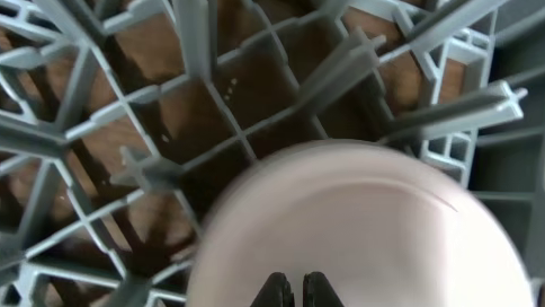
So which is further, point (205, 47) or point (543, 99)? point (543, 99)
How far away from the viewer does point (189, 141) sit? (Unit: inches) Round it. Just the number. 7
Does point (337, 201) or point (542, 140) sit farther from the camera? point (542, 140)
What is the distance between the camera and point (458, 12)? (Unit: inches) Round it. Just the number. 6
What's the straight distance from point (543, 99) over to point (189, 141)? (Unit: inches) Round it. Just the number. 7
What's the distance from my viewpoint to point (154, 208)? (Unit: inches) Round it. Just the number. 7
how far is point (542, 140) from point (205, 47) in real life
(Unit: inches) Round it. Just the number. 6
